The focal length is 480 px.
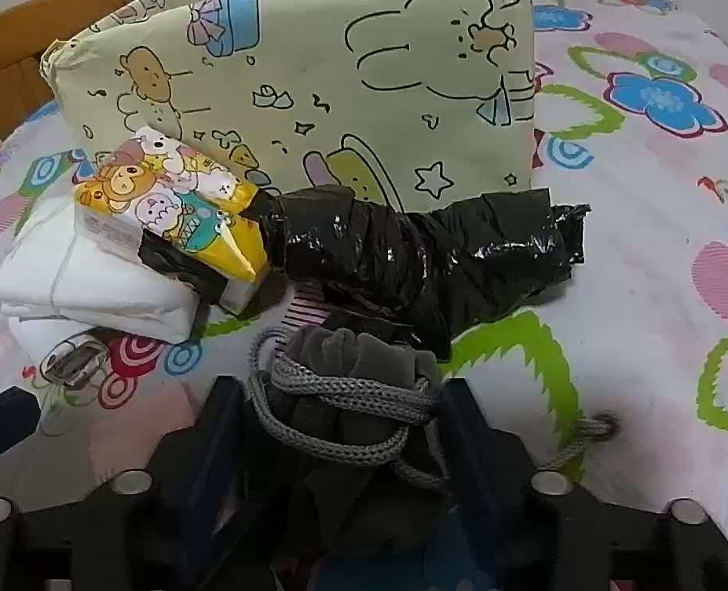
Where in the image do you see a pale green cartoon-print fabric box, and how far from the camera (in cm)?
(313, 84), 14.7 cm

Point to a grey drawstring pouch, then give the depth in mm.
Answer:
(353, 382), 104 mm

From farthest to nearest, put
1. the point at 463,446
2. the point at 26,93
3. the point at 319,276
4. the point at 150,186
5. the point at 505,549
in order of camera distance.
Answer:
the point at 26,93
the point at 150,186
the point at 319,276
the point at 463,446
the point at 505,549

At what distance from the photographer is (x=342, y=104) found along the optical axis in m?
0.15

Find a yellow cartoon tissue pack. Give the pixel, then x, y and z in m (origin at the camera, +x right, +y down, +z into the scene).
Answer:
(172, 217), at (-0.063, -0.025, 0.148)

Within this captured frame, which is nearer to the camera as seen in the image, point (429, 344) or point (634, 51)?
point (429, 344)

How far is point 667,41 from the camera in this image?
30.0 cm

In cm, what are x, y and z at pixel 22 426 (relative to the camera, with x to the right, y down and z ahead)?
(-11.9, 4.8, 13.5)

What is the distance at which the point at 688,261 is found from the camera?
15.5 cm

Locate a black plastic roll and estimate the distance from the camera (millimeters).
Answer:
(423,249), 138 millimeters

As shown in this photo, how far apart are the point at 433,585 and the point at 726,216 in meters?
0.19

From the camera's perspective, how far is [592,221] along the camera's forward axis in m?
0.18

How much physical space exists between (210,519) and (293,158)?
13.3 centimetres

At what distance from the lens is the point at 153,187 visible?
151mm

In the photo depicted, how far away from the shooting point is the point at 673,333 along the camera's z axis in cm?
13.7

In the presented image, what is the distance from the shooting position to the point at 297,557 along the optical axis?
113 mm

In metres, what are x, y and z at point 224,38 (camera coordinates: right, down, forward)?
(-0.045, -0.084, 0.138)

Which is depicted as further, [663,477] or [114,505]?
[663,477]

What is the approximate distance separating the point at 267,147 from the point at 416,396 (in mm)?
111

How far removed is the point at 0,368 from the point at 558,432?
0.23 metres

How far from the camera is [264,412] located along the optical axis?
10.3 cm
